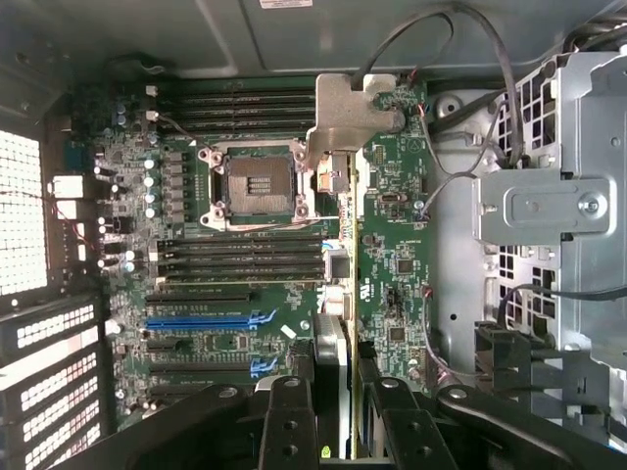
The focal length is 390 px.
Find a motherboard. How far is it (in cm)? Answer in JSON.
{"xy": [231, 242], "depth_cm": 32.9}
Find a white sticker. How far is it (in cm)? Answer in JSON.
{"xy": [288, 332], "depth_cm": 33.4}
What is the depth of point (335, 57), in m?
0.30
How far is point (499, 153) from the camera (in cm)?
32.1
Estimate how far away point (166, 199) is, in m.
0.33
